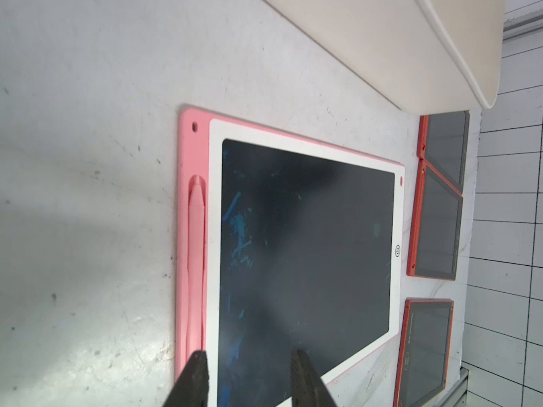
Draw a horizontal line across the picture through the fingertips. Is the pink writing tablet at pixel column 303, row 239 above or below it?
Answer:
above
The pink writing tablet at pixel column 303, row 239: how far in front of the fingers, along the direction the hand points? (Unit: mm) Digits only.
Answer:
111
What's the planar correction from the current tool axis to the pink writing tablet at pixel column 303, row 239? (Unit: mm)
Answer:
46 to the right, 24 down
